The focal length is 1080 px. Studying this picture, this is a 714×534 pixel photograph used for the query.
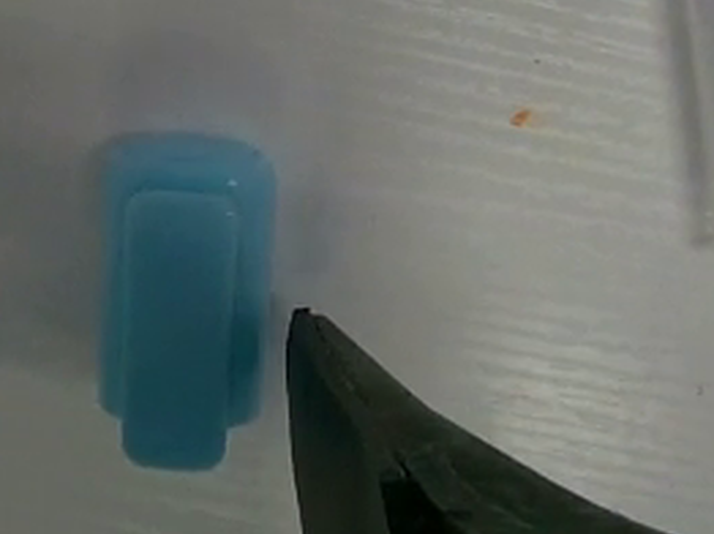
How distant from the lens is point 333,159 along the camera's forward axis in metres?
0.15

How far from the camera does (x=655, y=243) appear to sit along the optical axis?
16.1 centimetres

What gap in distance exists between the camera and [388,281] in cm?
16.0

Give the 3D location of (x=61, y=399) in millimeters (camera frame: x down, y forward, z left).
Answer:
(21, 164, 46)

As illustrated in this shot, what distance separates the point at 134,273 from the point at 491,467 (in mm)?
62

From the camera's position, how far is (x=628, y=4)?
14.8cm

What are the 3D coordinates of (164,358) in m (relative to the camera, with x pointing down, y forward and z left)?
(0.012, 0.145, 0.026)

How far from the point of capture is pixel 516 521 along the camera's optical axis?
0.272ft

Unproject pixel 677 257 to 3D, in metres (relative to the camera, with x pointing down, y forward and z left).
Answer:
(-0.002, 0.162, -0.044)

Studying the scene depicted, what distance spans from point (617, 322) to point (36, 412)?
0.289 ft

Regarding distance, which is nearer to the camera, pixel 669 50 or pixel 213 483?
pixel 669 50

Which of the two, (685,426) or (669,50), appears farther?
(685,426)

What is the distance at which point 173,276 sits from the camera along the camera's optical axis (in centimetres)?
14.1

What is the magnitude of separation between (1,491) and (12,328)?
2.9 cm

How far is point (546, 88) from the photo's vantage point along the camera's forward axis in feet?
0.50

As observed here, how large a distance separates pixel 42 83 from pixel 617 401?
0.317ft

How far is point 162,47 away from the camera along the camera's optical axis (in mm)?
145

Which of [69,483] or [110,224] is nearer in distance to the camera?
[110,224]

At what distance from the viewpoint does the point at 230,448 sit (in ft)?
0.55

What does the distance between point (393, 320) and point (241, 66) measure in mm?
44

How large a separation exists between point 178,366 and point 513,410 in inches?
2.10
